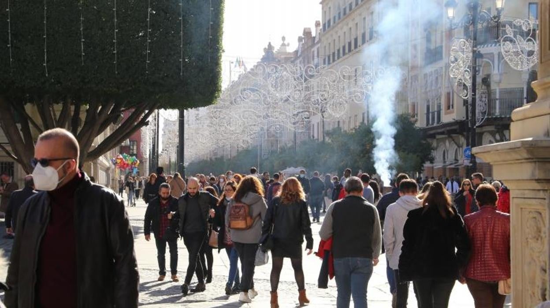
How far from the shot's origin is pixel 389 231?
10.1 metres

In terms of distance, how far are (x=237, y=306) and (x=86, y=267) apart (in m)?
7.14

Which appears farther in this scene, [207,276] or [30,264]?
[207,276]

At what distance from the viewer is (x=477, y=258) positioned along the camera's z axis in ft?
26.9

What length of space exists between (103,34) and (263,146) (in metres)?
45.1

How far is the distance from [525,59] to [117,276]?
24.3 meters

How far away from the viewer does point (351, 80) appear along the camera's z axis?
34.9m

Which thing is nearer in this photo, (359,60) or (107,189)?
(107,189)

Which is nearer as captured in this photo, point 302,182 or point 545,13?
point 545,13

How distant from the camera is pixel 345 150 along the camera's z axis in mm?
48938

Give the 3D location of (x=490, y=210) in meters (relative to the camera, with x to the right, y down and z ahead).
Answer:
(1.95, 0.51, 8.38)

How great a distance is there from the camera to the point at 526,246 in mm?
6125

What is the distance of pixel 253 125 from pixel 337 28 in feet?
113

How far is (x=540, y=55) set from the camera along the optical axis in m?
6.50

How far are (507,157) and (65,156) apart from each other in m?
3.01

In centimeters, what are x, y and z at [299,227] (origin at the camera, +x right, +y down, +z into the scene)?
(29, 88, 1114)

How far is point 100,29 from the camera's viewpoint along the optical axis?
25922 mm

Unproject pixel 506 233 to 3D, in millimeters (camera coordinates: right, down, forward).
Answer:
(2050, 700, 8180)

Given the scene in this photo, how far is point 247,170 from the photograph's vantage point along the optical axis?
7156 centimetres

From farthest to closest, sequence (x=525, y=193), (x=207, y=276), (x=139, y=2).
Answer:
(x=139, y=2) → (x=207, y=276) → (x=525, y=193)

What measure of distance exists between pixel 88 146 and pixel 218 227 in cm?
1572

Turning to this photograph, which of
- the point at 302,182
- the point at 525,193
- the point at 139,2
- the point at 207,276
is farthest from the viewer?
the point at 302,182

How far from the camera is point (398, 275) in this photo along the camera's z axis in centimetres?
971
